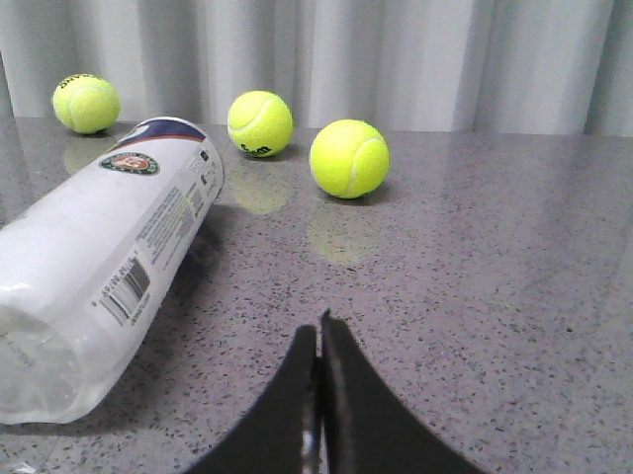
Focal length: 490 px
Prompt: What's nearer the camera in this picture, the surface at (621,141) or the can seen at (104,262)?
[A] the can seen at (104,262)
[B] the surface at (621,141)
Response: A

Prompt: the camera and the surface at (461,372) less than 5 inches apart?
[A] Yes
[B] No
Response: B

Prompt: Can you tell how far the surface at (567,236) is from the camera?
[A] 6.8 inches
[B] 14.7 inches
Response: B

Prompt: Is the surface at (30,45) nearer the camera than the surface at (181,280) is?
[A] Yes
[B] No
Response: B

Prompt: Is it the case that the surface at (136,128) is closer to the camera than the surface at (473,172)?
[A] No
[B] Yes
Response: B

